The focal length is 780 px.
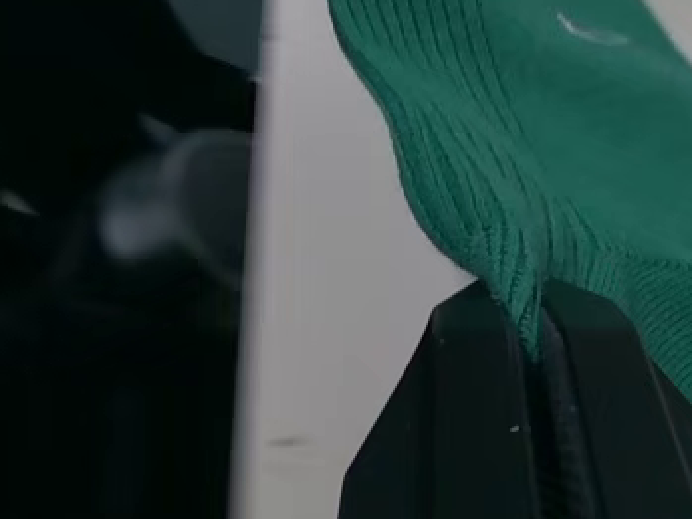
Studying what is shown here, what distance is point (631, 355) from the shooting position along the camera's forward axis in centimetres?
7.0

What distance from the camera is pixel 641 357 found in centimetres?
7.0

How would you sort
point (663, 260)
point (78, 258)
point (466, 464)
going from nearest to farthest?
point (466, 464) → point (663, 260) → point (78, 258)

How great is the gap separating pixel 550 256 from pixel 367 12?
0.051m

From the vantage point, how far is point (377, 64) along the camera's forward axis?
119 mm

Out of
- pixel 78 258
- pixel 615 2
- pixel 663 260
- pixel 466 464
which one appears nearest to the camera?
pixel 466 464

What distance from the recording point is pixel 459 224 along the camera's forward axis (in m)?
0.099

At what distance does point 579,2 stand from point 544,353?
10.0 cm

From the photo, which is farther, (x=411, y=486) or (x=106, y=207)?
(x=106, y=207)

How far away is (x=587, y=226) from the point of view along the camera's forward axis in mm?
115

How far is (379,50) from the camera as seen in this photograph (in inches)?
4.80

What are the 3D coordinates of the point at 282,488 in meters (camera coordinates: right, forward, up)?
(-0.013, 0.170, -0.049)

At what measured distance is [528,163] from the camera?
4.72 inches

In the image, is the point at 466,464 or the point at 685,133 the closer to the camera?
the point at 466,464

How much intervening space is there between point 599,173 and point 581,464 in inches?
3.11

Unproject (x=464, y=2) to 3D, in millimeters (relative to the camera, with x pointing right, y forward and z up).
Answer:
(20, 129, 44)

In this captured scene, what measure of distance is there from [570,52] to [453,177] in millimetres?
53

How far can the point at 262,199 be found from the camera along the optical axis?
0.204m

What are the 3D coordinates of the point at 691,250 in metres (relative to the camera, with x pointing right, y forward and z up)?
(0.057, 0.123, 0.001)

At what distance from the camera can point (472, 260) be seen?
96 mm

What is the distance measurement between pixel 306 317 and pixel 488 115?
3.03 inches
